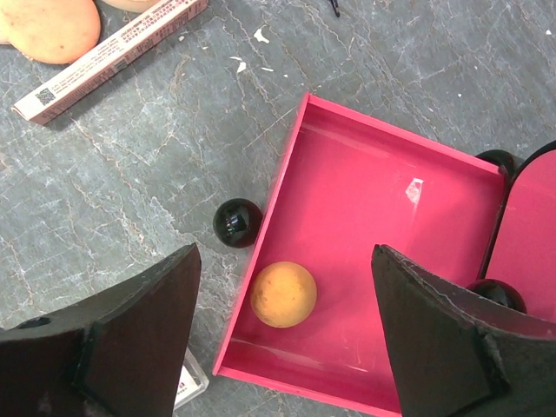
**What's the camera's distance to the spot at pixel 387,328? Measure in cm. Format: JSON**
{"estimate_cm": 12.7}

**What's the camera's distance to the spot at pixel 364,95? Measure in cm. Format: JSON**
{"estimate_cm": 26.7}

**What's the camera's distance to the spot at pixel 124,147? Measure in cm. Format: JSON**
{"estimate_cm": 24.1}

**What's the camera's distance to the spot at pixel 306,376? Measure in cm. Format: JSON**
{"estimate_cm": 23.7}

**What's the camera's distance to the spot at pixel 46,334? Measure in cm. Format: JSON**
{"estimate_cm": 6.2}

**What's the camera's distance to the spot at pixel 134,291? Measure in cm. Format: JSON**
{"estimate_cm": 9.6}

